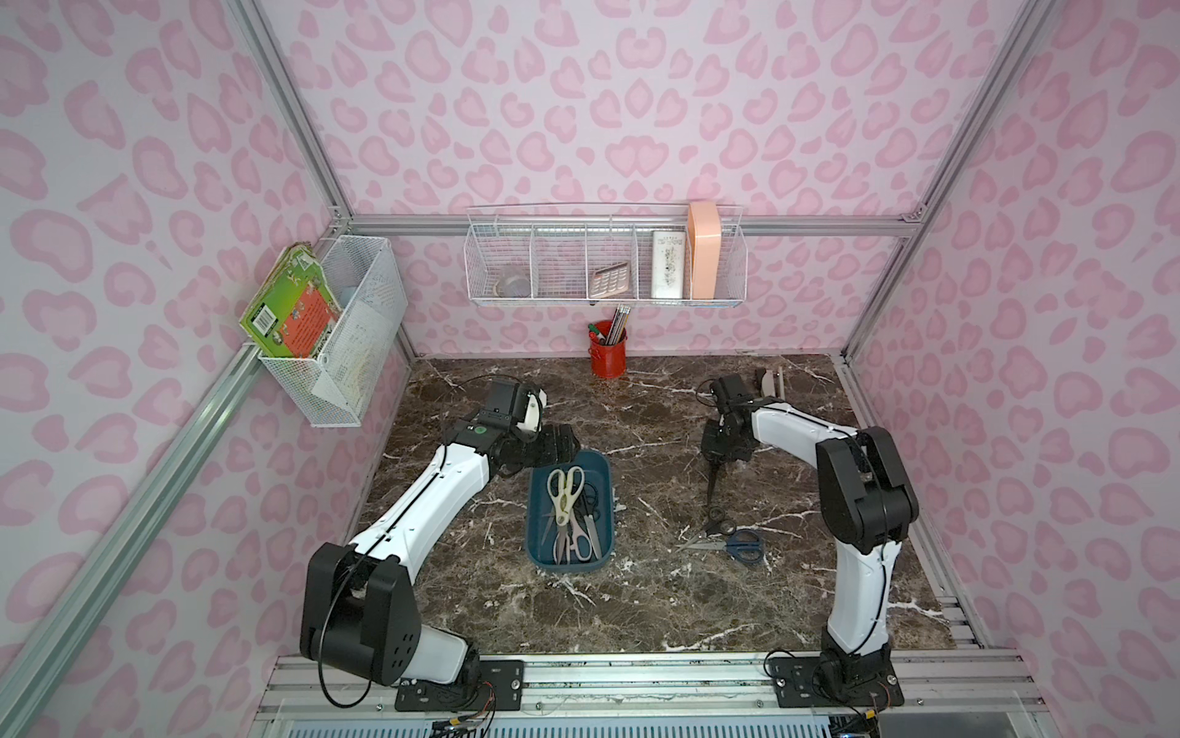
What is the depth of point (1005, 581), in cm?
80.4
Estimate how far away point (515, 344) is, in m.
1.252
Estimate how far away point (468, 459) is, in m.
0.570
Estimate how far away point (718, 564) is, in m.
0.879
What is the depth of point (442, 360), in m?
1.234
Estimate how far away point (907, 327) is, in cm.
106.3
